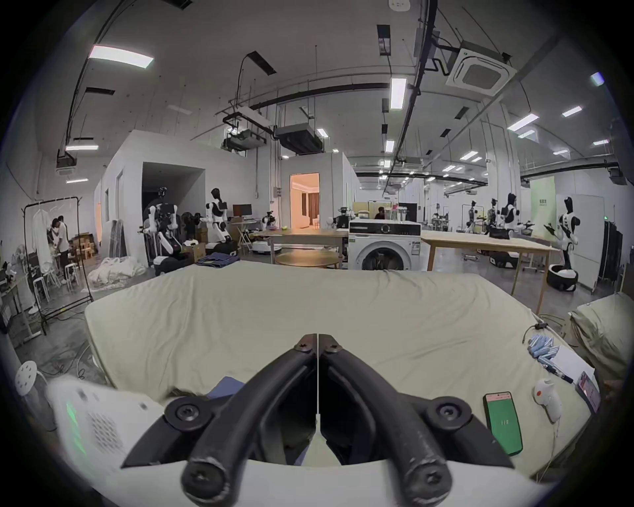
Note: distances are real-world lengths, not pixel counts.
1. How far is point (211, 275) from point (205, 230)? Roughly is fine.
439 cm
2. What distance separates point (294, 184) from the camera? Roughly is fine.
687 cm
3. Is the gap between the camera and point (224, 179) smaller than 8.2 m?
Yes
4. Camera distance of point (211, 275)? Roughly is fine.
99 cm
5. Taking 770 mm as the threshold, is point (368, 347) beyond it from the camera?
No
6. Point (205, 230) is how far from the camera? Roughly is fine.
455 cm
